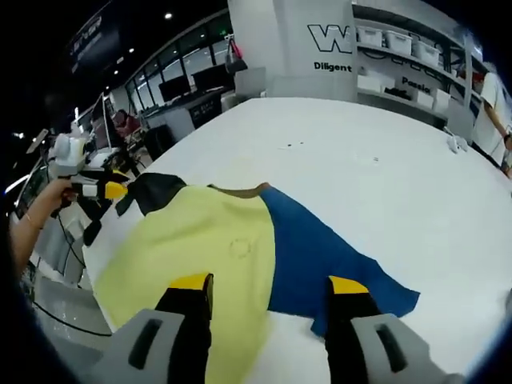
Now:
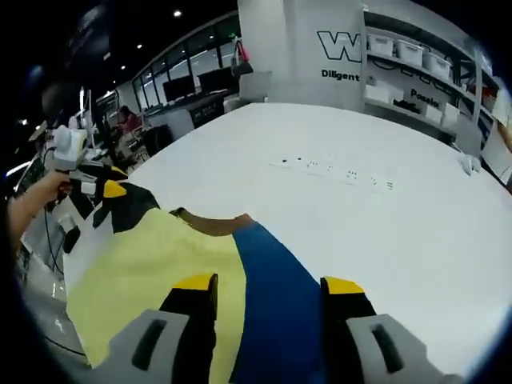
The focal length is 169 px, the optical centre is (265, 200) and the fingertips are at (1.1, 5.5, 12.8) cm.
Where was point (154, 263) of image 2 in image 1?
[187, 232]
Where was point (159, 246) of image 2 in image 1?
[193, 215]
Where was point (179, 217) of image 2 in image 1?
[212, 188]
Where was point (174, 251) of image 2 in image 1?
[208, 217]
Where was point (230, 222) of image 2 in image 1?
[254, 190]
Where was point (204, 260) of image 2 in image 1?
[237, 220]
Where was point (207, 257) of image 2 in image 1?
[240, 217]
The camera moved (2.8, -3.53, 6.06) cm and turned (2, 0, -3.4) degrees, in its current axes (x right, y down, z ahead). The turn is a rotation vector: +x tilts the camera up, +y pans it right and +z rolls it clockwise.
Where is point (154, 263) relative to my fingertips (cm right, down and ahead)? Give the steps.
Match in image 1: (187, 232)
Lens distortion: too large to triangulate
Estimated depth ≈ 19.8 cm
Right of the camera ≈ -16.5 cm
Down from the camera ≈ 9.4 cm
From the fingertips = (right, down, depth) - fingertips = (-16.5, 9.4, 19.8) - (1.1, 5.5, 12.8) = (-17.6, 3.9, 7.0) cm
Between the fingers? no
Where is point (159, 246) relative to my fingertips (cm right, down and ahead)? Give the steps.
Match in image 1: (193, 215)
Lens distortion: too large to triangulate
Estimated depth ≈ 21.7 cm
Right of the camera ≈ -16.3 cm
Down from the camera ≈ 7.0 cm
From the fingertips = (right, down, depth) - fingertips = (-16.3, 7.0, 21.7) - (1.1, 5.5, 12.8) = (-17.4, 1.5, 8.9) cm
Between the fingers? no
